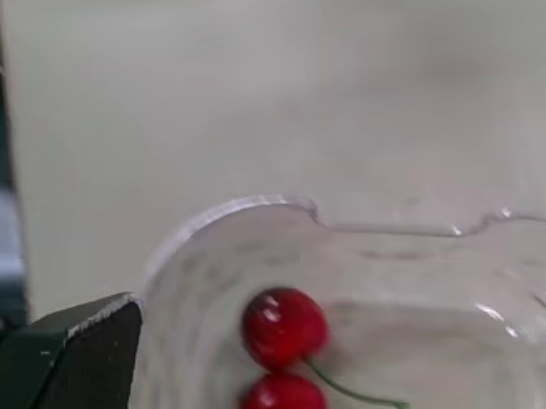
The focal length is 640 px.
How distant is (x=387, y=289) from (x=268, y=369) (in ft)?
0.19

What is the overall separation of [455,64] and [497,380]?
0.14 metres

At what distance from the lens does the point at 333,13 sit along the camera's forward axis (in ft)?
1.03

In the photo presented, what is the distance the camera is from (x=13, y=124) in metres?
0.30

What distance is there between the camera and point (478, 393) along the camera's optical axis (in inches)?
9.33

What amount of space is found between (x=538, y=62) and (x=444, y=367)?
15.0 centimetres

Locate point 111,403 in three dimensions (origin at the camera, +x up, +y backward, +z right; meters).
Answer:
(-0.027, -0.085, -0.022)

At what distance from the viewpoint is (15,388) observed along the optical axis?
6.6cm

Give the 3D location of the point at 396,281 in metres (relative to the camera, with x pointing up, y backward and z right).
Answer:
(-0.031, -0.257, 0.051)

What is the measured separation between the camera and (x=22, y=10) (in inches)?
13.06

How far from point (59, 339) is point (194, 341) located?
0.608ft

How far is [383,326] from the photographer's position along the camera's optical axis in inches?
9.85

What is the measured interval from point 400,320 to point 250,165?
9.3cm

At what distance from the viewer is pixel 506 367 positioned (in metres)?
0.24

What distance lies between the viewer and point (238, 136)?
0.29m

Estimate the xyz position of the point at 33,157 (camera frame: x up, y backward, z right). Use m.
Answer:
(0.021, -0.297, -0.108)

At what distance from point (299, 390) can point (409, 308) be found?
2.34 inches

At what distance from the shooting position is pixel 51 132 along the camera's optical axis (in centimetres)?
30.2
